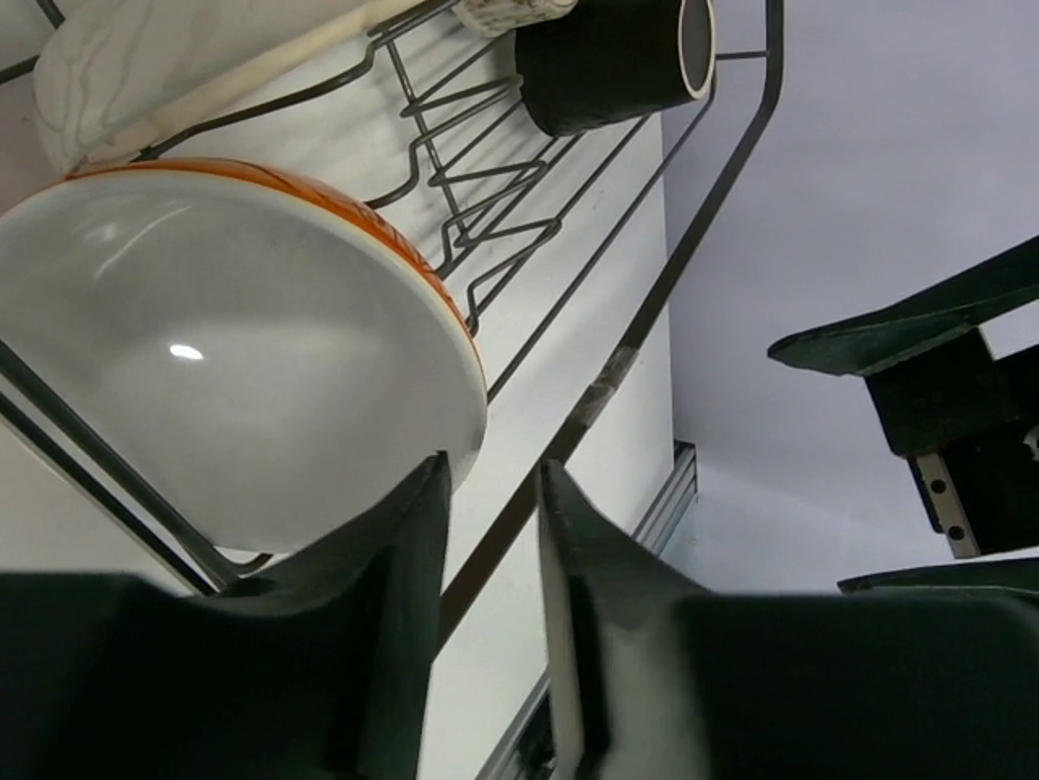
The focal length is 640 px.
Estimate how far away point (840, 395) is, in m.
0.610
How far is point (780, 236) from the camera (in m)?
0.561
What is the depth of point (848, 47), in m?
0.465
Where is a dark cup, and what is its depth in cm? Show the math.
Position in the image: (619, 60)
Endpoints: (523, 81), (713, 30)
Size in the image = √((713 - 523)² + (81 - 30)²) = 197 px
Actual size ≈ 9.2 cm
Distance from the camera = focal length · actual size / size in the image = 640 · 9.2 / 197 = 29.9 cm
